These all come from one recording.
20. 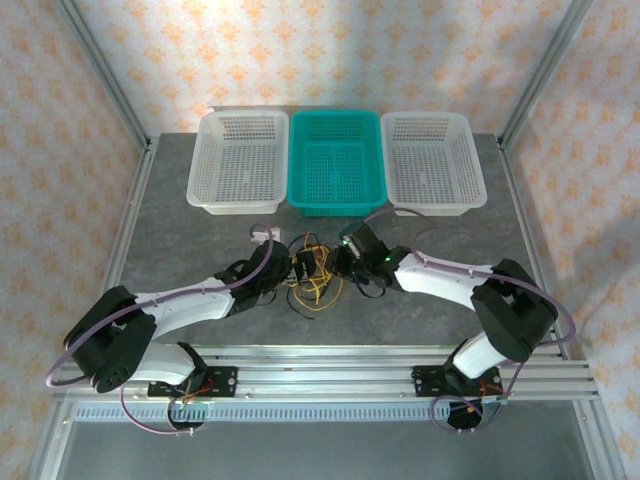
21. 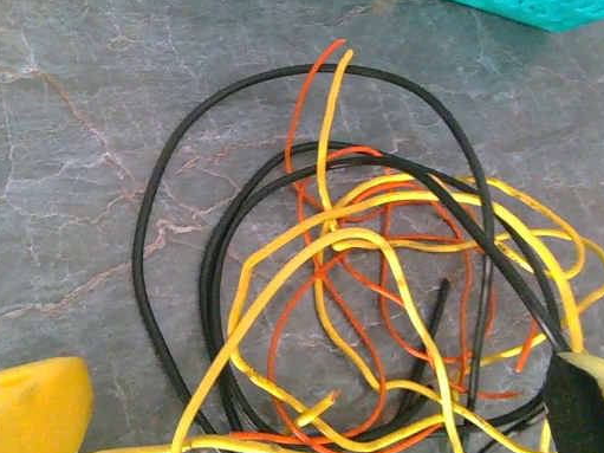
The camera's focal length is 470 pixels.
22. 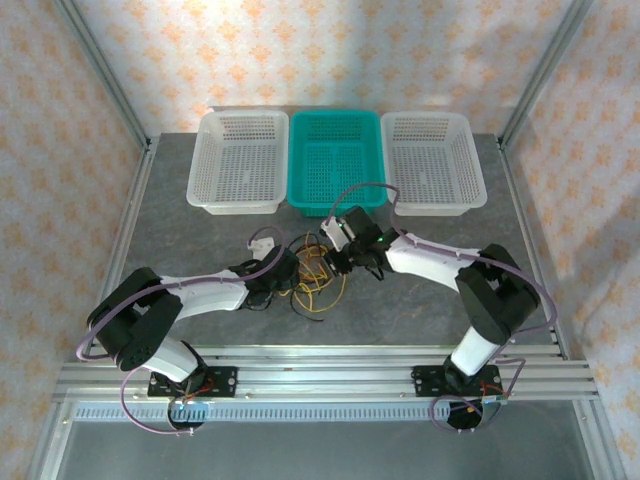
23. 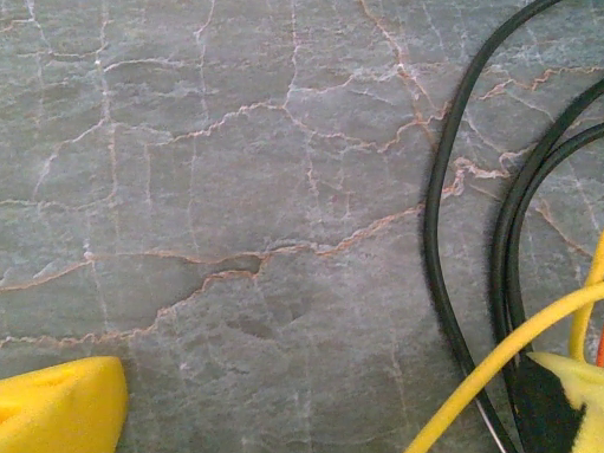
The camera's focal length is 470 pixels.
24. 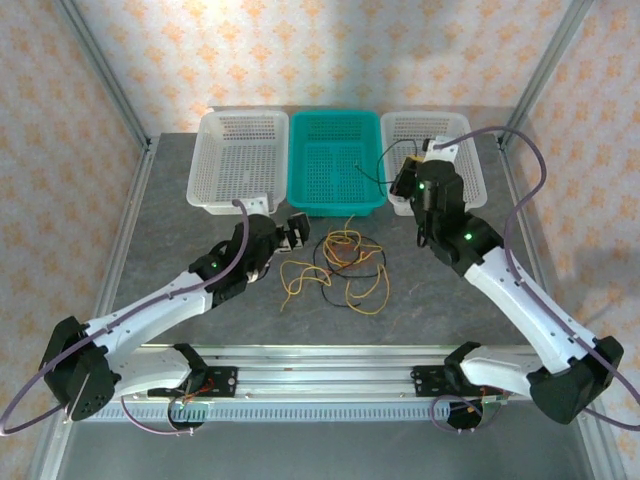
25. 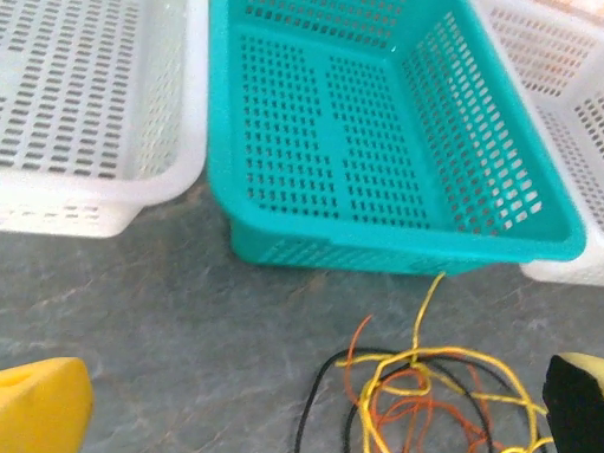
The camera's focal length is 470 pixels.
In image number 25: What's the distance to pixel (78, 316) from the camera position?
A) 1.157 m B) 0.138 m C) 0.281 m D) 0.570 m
C
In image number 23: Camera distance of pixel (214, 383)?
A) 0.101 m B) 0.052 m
A
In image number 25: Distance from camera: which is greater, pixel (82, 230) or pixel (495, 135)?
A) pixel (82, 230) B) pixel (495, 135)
B
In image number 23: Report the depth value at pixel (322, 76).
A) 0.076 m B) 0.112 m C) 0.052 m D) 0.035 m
B
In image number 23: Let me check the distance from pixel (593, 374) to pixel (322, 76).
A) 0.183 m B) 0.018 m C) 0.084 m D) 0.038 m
C
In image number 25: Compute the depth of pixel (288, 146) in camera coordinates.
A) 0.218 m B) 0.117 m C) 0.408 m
C
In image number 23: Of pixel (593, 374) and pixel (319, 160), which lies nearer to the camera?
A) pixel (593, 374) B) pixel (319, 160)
A
